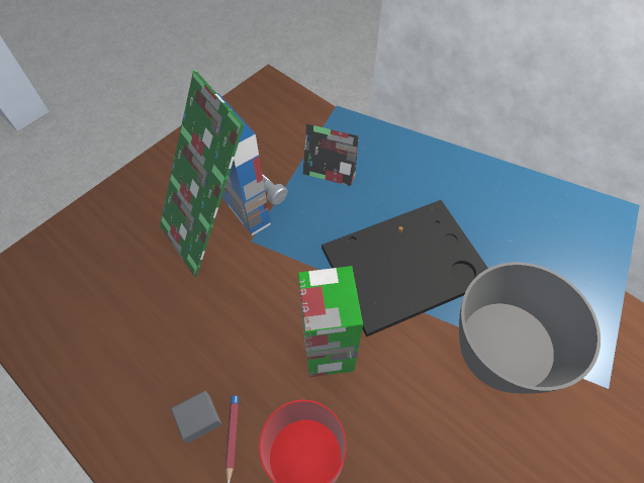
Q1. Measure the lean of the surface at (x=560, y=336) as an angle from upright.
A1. 15 degrees

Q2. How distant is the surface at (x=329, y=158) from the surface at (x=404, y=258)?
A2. 18.4 cm

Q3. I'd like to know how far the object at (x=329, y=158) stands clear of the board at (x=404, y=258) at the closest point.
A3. 8.1 cm

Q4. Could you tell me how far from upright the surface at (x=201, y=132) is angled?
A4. 27 degrees

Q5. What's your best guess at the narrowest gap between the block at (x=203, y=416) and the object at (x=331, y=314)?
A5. 11.3 cm

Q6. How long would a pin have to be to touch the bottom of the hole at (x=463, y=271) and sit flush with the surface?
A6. 0.8 cm

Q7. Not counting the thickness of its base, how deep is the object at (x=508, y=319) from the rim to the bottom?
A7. 7.6 cm

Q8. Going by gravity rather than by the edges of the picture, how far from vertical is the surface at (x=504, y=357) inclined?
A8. 90 degrees

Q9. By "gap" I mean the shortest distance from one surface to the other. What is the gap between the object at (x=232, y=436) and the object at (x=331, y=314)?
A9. 8.5 cm

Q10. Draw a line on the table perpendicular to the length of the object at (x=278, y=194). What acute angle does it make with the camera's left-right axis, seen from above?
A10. 42 degrees

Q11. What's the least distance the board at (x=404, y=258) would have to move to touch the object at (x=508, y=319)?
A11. 2.0 cm

